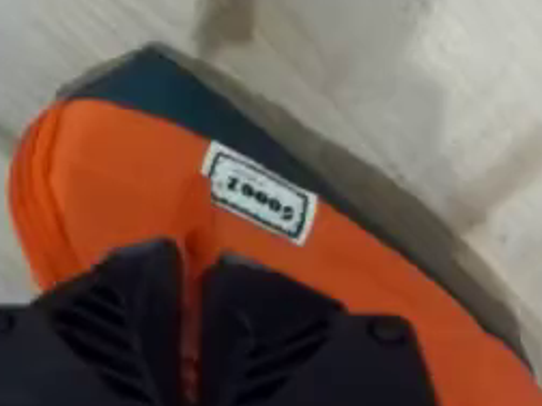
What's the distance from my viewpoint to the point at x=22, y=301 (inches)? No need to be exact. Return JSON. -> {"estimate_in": 12}
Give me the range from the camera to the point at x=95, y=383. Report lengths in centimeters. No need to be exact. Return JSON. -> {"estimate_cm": 15}
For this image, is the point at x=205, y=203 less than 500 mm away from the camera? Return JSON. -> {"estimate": true}
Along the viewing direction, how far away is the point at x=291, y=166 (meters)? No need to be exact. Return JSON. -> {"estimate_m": 0.27}
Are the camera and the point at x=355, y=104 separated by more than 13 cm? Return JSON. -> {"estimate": true}
